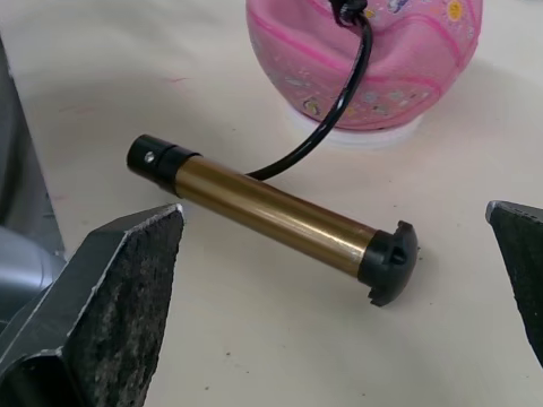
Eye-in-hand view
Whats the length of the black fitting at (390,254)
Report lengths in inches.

1.8 inches

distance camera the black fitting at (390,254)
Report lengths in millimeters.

220 millimeters

